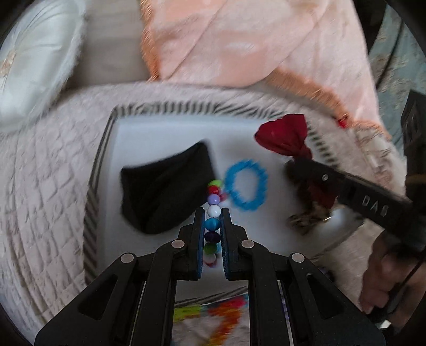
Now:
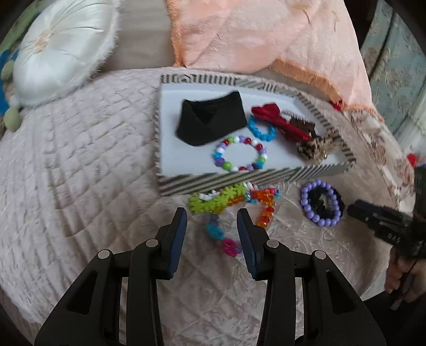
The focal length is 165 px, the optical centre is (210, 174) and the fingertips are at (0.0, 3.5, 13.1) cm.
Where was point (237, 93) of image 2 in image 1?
[204, 145]
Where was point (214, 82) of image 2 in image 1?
[185, 112]
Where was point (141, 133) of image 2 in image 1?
[84, 202]
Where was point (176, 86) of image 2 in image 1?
[135, 120]
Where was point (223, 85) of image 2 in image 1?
[197, 114]
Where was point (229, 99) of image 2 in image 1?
[189, 161]
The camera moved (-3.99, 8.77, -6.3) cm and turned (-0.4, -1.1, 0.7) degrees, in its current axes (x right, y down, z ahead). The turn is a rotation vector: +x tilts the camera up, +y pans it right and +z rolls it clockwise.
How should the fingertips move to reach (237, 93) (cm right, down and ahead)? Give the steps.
Match in image 1: (204, 145)
Lens distortion: too large to triangulate
Estimated depth ≈ 21.0 cm
Right of the camera ≈ 3.8 cm
Down from the camera ≈ -11.5 cm
From the fingertips = (right, down, depth) - fingertips = (3.8, -11.5, 21.0) - (0.0, 3.5, 13.1) = (3.8, -15.0, 7.9) cm
Between the fingers? no
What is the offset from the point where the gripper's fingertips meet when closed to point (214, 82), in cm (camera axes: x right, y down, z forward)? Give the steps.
Match in image 1: (185, 112)
Lens distortion: too large to triangulate
Estimated depth ≈ 28.4 cm
Right of the camera ≈ 0.8 cm
Down from the camera ≈ -17.9 cm
From the fingertips = (right, down, depth) - fingertips = (0.8, -17.9, 28.4) - (0.0, 3.5, 13.1) = (0.8, -21.4, 15.3) cm
Between the fingers? no
